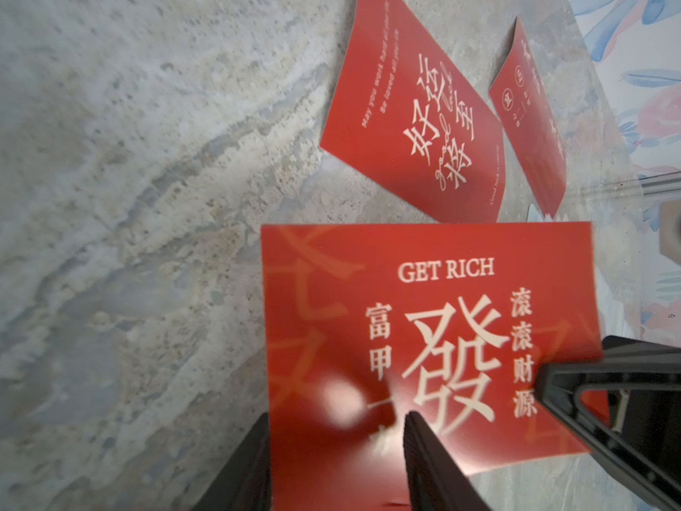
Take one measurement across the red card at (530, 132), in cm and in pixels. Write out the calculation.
Physical size: about 14.0 cm
Opposite edges: (506, 60), (557, 210)
Size in the image = sqrt((557 - 506)^2 + (210 - 60)^2) = 158 px
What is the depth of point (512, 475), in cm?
21.6
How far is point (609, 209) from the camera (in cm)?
42.6
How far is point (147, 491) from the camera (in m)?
0.079
